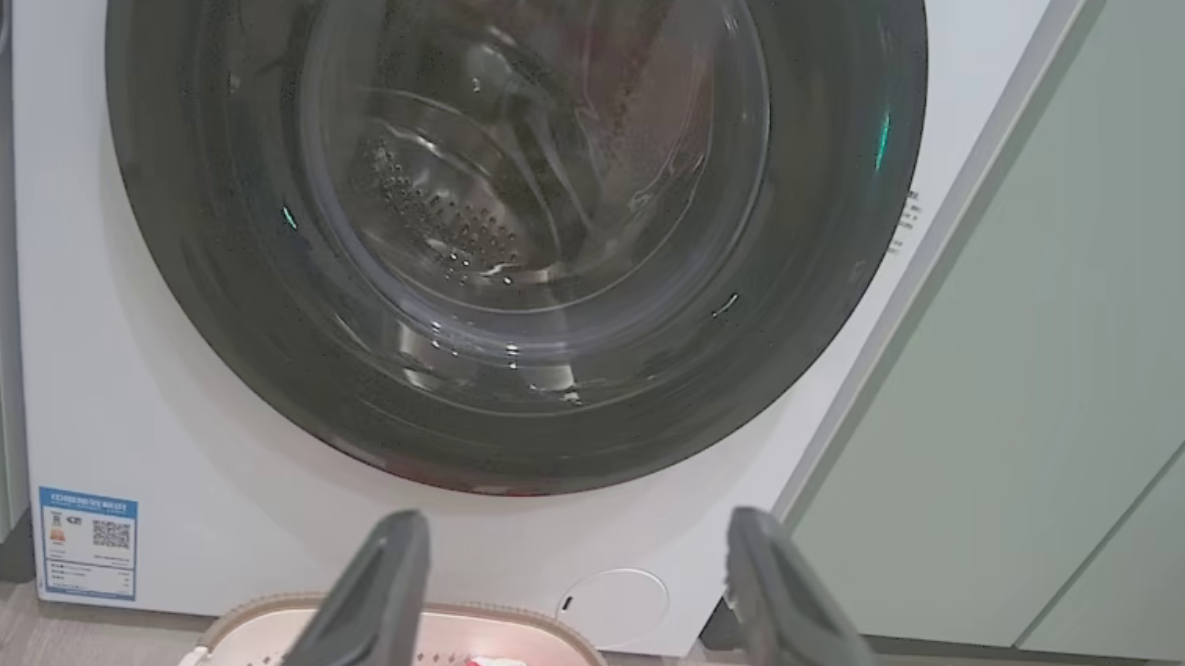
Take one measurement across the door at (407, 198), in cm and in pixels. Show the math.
True size ≈ 48.2 cm
Edges: (132, 198), (903, 198)
Size in pixels = 903 − 132 = 771 px
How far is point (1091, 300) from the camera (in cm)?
66.3
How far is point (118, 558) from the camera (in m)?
0.614
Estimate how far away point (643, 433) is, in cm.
59.7
